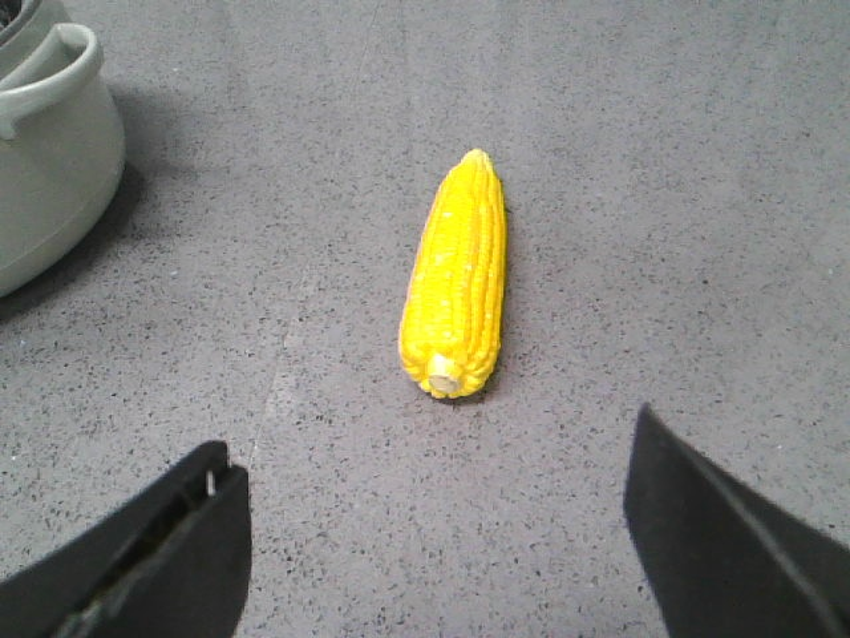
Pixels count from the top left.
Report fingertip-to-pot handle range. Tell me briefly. 29.9 cm.
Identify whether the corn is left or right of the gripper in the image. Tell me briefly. Easy: right.
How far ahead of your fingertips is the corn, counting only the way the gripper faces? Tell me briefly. Something like 19.6 cm.
